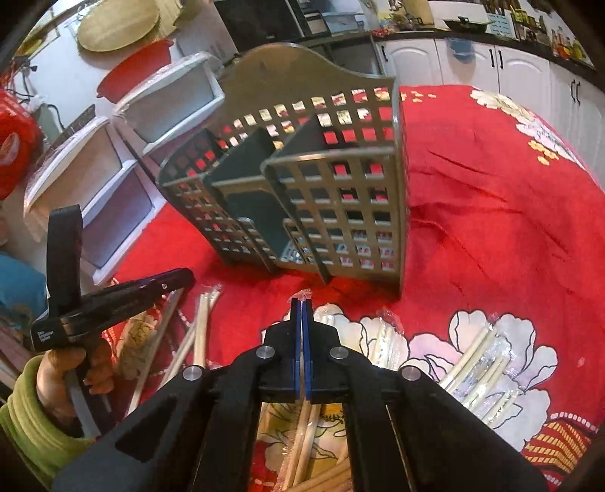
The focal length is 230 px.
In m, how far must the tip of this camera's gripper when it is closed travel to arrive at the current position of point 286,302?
0.045

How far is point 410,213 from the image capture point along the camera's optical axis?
0.177m

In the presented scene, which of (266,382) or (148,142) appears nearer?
(266,382)

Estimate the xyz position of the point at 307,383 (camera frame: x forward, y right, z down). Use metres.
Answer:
(0.068, 0.002, 0.045)

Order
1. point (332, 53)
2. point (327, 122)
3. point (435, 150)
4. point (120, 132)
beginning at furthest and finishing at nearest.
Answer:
point (332, 53) > point (120, 132) > point (435, 150) > point (327, 122)

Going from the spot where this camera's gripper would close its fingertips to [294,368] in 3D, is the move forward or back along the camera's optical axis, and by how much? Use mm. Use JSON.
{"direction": "back", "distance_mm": 54}

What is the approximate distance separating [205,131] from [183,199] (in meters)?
0.071

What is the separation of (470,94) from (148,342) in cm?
64.8

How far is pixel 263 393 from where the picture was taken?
66mm

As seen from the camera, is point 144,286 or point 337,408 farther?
point 144,286

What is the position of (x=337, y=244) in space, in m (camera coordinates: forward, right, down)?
(0.142, 0.023, -0.003)

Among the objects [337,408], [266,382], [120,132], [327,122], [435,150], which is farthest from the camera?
[120,132]

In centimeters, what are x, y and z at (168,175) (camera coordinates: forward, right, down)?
(16.1, -10.8, -5.9)

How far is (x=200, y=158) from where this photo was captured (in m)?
0.185

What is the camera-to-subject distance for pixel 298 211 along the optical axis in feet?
0.417

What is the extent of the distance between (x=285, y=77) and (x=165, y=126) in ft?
1.969

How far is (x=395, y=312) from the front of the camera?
139mm

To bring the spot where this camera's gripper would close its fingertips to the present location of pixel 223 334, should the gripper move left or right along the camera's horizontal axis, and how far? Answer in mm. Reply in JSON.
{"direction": "left", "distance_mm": 63}

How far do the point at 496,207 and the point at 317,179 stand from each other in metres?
0.161

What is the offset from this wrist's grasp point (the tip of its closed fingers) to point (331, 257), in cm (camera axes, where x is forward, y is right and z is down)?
(2.4, 2.0, -3.0)

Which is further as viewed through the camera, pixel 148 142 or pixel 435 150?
pixel 148 142

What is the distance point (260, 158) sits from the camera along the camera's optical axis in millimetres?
165

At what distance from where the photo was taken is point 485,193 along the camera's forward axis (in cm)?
15.1

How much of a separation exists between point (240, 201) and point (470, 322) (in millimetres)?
170

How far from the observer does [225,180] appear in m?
0.140

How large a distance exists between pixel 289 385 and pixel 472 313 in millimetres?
124

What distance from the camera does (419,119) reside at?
0.274 m
